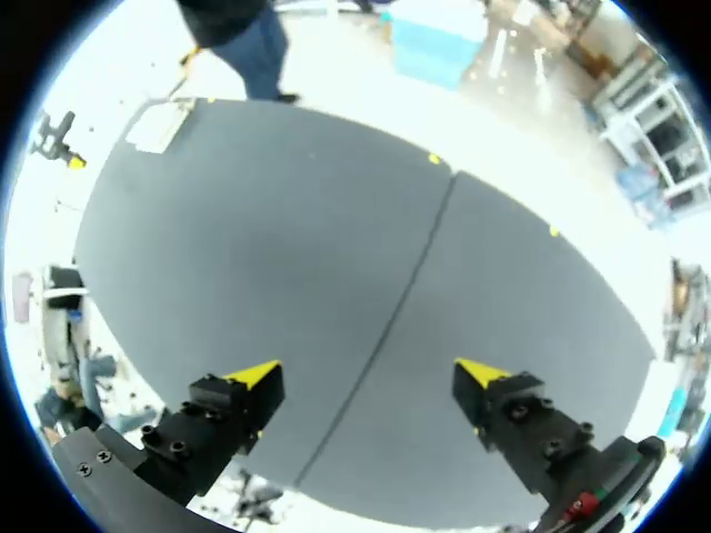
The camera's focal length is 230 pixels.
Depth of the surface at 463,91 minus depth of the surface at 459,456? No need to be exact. 1016 millimeters
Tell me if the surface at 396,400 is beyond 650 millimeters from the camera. nope
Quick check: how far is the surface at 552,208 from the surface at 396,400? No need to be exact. 1752 millimeters
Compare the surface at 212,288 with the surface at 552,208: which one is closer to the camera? the surface at 212,288
